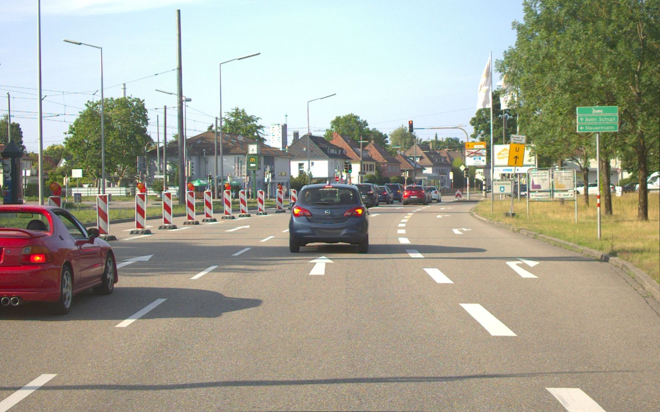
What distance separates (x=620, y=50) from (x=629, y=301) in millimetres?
24100

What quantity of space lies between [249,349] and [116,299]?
4.63 m

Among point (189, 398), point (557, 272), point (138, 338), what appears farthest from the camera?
point (557, 272)

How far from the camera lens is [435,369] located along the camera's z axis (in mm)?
9702

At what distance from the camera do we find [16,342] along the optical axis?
11.0 m

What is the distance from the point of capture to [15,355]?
33.3ft

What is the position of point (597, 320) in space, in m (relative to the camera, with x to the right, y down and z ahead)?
(3.00, 1.31, 13.06)

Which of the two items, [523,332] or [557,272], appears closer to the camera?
[523,332]

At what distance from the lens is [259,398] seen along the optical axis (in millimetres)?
8337

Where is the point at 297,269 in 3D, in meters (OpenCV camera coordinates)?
(-0.52, 1.14, 20.02)

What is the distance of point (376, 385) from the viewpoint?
29.3ft

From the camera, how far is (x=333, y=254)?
23917 mm

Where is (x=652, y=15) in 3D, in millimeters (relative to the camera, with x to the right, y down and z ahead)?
(10641, -6080, 38601)

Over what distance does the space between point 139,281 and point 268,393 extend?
9348mm

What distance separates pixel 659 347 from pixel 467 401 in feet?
11.4

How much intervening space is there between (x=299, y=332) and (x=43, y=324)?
269 centimetres

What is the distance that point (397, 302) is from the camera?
586 inches

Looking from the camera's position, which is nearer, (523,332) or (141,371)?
(141,371)

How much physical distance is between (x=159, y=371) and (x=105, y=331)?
2.55m

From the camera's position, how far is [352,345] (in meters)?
10.8

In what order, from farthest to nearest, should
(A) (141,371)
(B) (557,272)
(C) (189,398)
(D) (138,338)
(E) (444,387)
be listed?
(B) (557,272), (D) (138,338), (A) (141,371), (E) (444,387), (C) (189,398)

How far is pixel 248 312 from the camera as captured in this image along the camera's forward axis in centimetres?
1360

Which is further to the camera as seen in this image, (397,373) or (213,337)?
(213,337)
